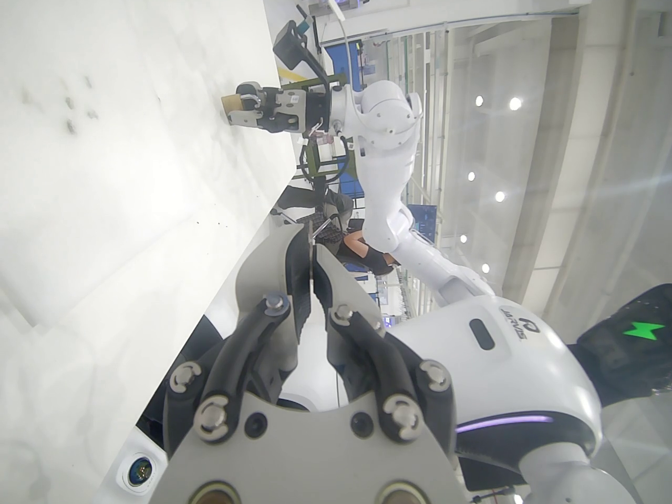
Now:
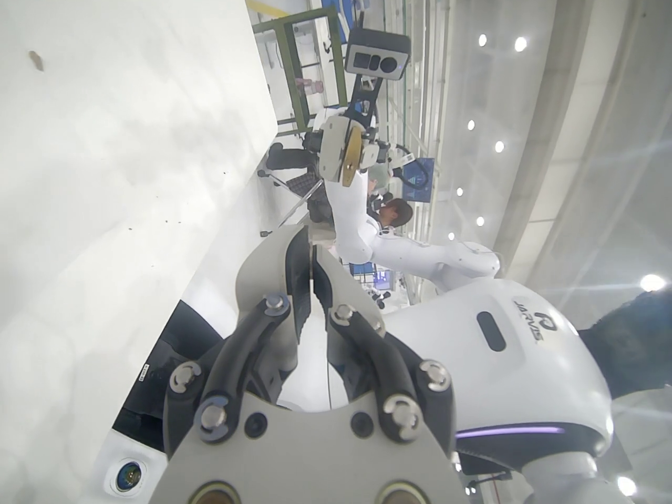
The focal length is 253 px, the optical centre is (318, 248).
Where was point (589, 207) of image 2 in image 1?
[593, 253]
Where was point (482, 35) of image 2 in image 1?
[479, 96]
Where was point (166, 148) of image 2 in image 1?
[222, 170]
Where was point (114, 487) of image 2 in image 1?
[126, 481]
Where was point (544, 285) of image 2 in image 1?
hidden
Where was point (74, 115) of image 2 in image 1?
[173, 138]
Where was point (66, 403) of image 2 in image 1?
[143, 335]
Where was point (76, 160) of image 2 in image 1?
[172, 167]
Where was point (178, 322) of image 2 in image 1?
[195, 333]
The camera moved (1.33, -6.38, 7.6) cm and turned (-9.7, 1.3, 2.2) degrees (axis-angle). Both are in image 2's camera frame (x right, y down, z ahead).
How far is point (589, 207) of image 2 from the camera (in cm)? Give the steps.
Match in image 1: (593, 253)
Lens distortion: too large to triangulate
Depth by eye ≈ 308.9 cm
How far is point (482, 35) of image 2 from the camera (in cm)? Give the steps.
Match in image 1: (479, 96)
Lens distortion: too large to triangulate
Depth by eye ≈ 361.8 cm
